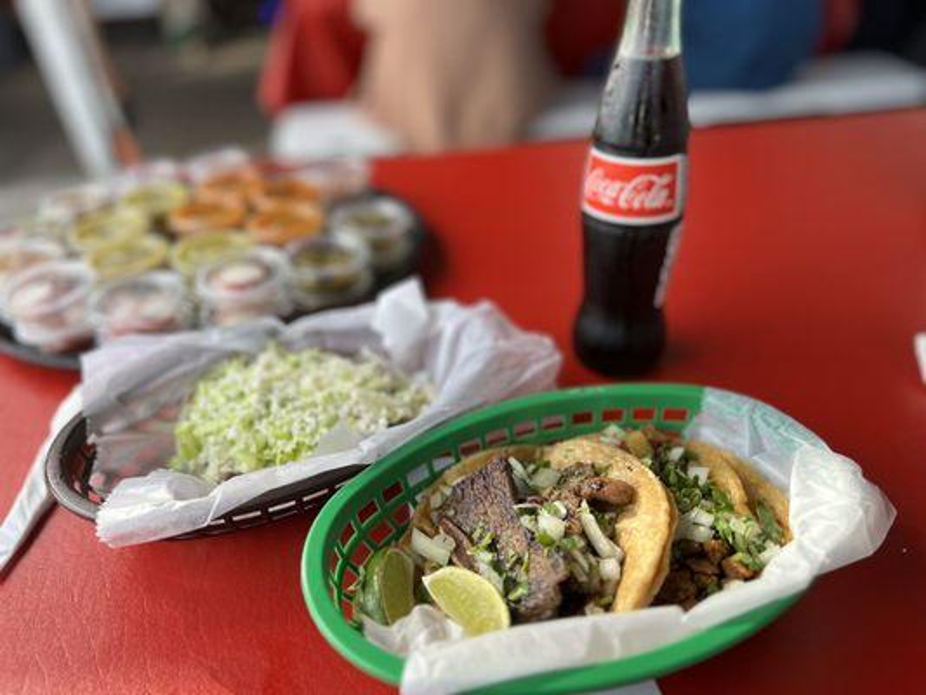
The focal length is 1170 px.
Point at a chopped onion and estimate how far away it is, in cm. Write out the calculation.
Pixel: (596, 536)
Edges: (581, 509), (612, 556)
Apparent span = sqrt((612 - 581)^2 + (556 - 509)^2) = 56 px
Physical span ≈ 2.5 cm
Depth = focal length * physical span / apparent span = 1170 * 2.5 / 56 = 52.2 cm
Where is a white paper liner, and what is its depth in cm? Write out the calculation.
Pixel: (179, 358)
Edges: (99, 449), (551, 341)
Apparent span = sqrt((551 - 99)^2 + (449 - 341)^2) = 465 px
Physical span ≈ 25.7 cm
Depth = focal length * physical span / apparent span = 1170 * 25.7 / 465 = 64.7 cm
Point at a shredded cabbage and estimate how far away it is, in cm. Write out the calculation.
Pixel: (285, 407)
Edges: (174, 435), (424, 386)
Apparent span = sqrt((424 - 174)^2 + (435 - 386)^2) = 255 px
Physical span ≈ 13.6 cm
Depth = focal length * physical span / apparent span = 1170 * 13.6 / 255 = 62.4 cm
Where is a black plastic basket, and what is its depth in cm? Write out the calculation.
Pixel: (247, 515)
Edges: (46, 469), (320, 504)
Apparent span = sqrt((320 - 46)^2 + (504 - 469)^2) = 276 px
Physical span ≈ 13.7 cm
Depth = focal length * physical span / apparent span = 1170 * 13.7 / 276 = 58.1 cm
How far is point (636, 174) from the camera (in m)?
0.607
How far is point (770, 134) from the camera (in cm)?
99.2
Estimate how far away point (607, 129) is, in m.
0.616
